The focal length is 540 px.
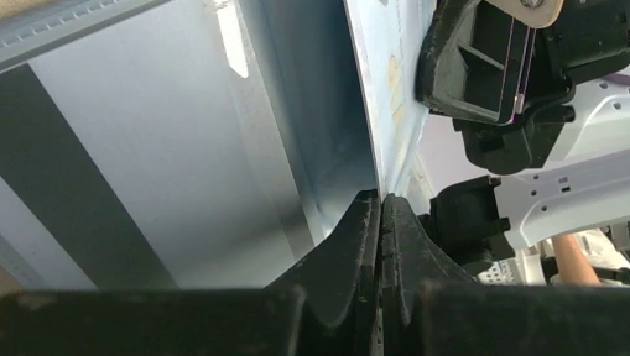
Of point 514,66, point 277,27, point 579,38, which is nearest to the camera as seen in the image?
point 277,27

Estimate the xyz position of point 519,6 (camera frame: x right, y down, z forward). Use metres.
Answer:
(0.071, -0.060, 0.176)

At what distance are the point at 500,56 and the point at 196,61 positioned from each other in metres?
0.151

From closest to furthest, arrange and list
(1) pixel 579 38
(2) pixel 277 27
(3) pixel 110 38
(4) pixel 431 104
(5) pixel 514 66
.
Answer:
(3) pixel 110 38, (2) pixel 277 27, (4) pixel 431 104, (5) pixel 514 66, (1) pixel 579 38

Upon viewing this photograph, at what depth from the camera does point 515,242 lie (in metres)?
0.496

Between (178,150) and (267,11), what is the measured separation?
34mm

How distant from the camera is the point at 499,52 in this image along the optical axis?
214 millimetres

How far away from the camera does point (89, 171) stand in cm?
10.4

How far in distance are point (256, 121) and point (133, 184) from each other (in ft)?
0.094

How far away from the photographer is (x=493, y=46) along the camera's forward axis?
0.213 m

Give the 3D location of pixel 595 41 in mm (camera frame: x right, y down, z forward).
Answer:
(160, -77, 281)

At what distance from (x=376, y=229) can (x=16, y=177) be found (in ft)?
0.216

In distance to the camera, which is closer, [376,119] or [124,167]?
[124,167]

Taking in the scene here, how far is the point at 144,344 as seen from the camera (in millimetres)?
35

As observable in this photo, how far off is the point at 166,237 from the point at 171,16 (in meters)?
0.048

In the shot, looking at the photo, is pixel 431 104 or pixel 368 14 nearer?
pixel 368 14

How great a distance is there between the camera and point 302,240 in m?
0.152

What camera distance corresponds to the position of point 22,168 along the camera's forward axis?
0.321 ft

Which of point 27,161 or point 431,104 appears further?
point 431,104

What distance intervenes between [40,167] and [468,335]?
88 mm

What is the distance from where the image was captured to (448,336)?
0.033 meters

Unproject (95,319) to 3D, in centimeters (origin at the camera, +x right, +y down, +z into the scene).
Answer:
(-1.3, 0.9, 3.6)

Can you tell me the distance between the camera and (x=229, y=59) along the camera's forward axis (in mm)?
110
